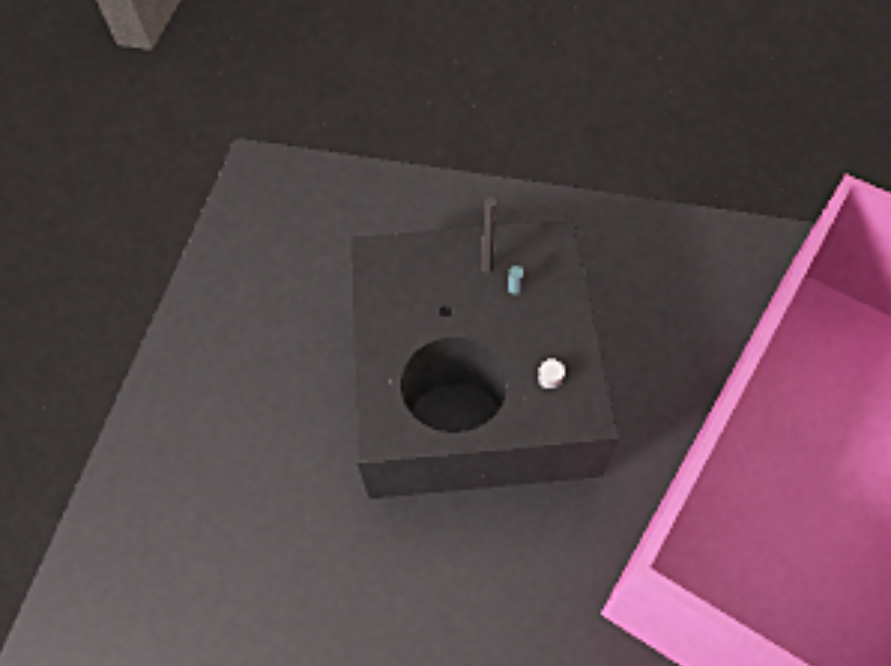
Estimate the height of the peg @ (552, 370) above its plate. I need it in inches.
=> 0.3
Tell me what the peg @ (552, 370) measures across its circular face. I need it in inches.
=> 0.5
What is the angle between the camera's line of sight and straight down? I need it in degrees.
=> 30
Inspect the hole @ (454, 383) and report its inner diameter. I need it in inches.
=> 2.2
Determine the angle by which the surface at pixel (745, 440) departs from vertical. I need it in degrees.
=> 90
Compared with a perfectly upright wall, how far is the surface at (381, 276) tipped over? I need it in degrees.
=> 90
